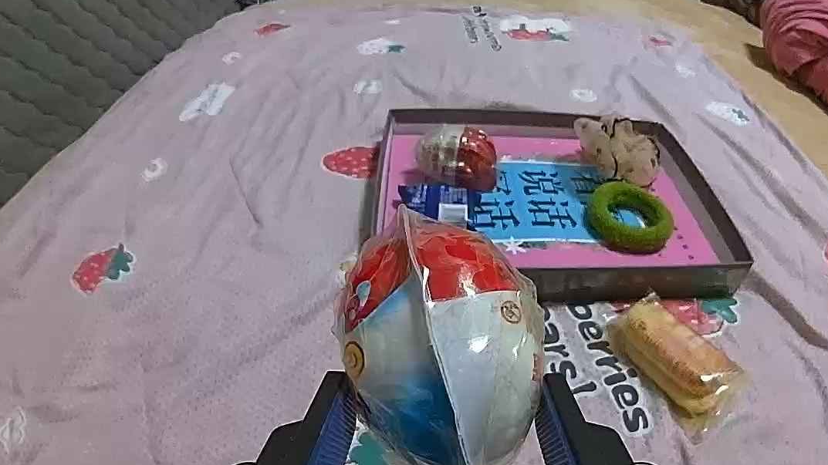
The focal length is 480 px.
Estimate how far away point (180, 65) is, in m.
0.613
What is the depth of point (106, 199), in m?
0.383
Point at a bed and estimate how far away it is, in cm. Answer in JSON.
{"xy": [163, 210], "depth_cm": 37.9}
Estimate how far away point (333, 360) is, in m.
0.288
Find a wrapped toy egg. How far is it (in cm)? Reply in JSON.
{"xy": [441, 342], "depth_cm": 9.8}
